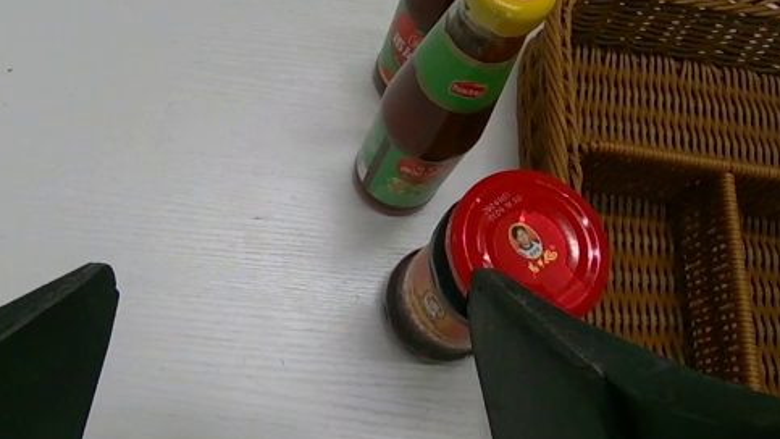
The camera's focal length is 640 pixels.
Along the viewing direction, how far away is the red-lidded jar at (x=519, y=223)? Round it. 25 cm
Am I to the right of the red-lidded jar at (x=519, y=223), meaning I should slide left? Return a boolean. false
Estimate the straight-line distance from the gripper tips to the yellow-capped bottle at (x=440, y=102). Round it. 15 cm
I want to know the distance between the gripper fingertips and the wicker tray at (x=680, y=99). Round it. 40 cm
